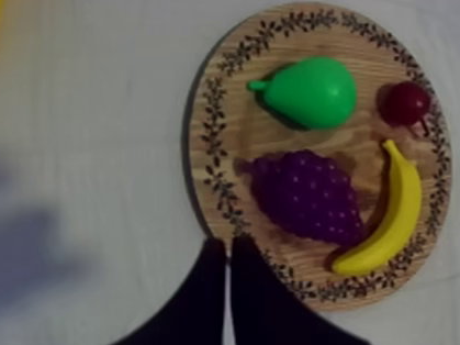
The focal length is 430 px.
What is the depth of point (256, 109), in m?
0.409
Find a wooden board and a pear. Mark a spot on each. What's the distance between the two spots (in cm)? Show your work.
Wooden board: at (295, 31), depth: about 42.9 cm
Pear: at (309, 92), depth: about 37.6 cm
Offset across the image: about 7.8 cm
Depth offset = 42.9 - 37.6 = 5.3 cm
Total distance = sqrt(offset across the image^2 + depth offset^2) = sqrt(7.8^2 + 5.3^2) = 9.4 cm
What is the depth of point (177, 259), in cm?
37.3
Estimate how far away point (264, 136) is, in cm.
41.1
